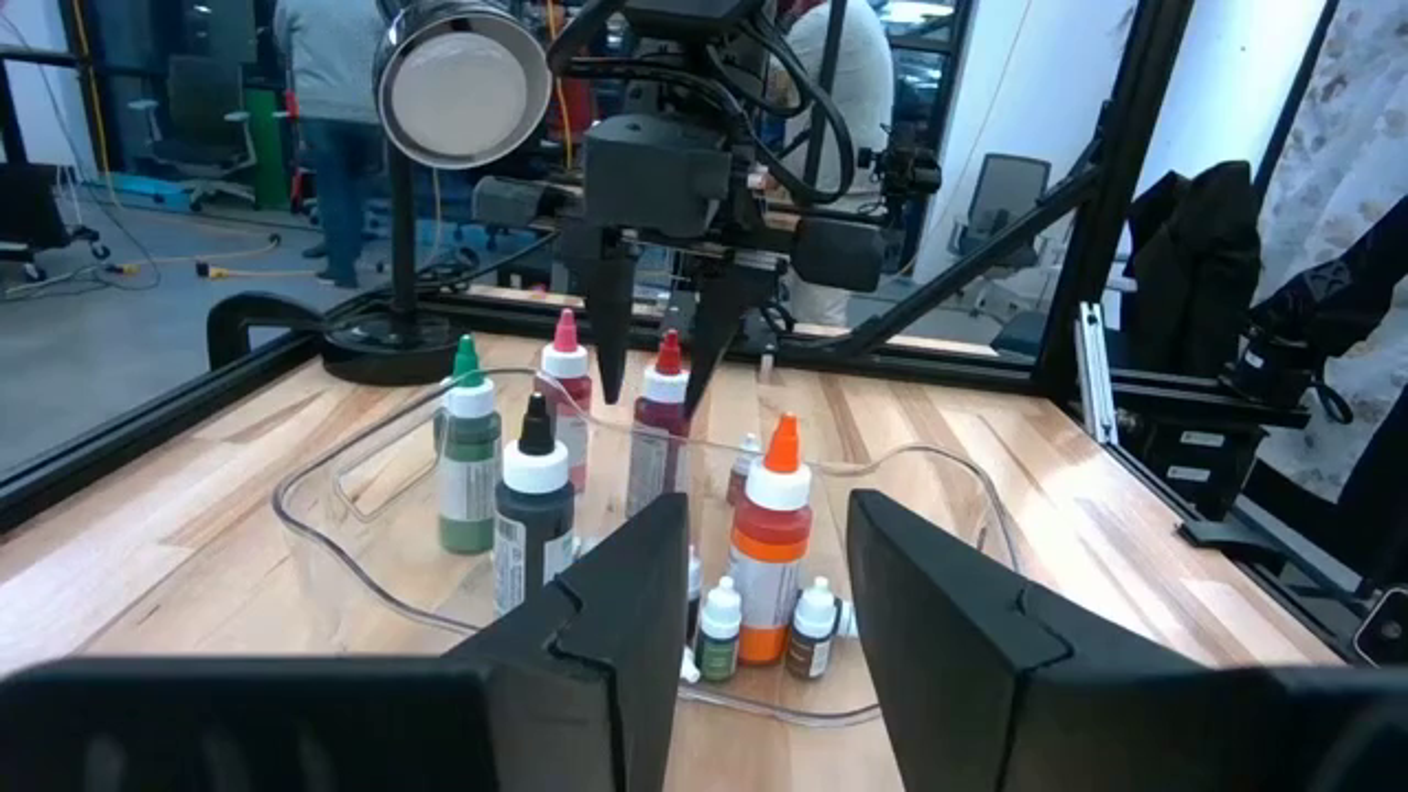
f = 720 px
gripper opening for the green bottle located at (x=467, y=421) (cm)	3
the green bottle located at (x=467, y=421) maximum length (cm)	12
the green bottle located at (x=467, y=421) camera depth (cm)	37
